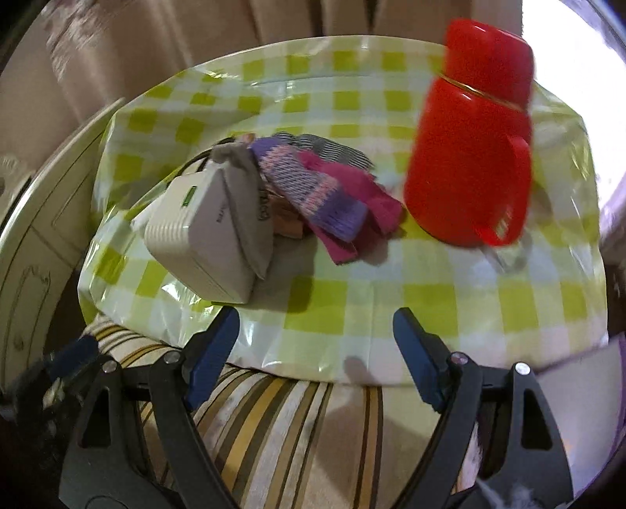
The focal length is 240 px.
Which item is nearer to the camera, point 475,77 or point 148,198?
point 475,77

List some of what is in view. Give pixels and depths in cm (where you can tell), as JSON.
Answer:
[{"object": "grey pouch", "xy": [250, 203], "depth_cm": 20.4}, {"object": "handle", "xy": [521, 179]}, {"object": "green checked tablecloth", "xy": [351, 309], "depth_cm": 21.8}, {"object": "striped cushion", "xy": [281, 430], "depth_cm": 12.9}]

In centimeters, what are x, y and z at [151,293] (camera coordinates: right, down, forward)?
(-21.0, 6.2, 25.2)

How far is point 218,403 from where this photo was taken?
149 millimetres

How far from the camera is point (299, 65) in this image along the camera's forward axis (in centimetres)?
44.7

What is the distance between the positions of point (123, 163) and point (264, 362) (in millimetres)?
424

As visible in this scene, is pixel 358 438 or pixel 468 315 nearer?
pixel 358 438

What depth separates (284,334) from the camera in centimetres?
21.2

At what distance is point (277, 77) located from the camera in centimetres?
46.6

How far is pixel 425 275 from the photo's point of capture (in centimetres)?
22.6

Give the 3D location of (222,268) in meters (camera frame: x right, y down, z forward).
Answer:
(-0.073, 0.019, 0.179)

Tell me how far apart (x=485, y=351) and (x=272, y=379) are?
0.20m

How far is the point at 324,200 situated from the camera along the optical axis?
198mm

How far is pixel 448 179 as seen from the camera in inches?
7.59

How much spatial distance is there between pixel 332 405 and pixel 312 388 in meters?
0.03

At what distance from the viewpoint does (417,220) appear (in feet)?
0.85

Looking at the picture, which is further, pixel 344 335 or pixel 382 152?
pixel 382 152

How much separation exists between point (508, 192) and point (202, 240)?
248 mm
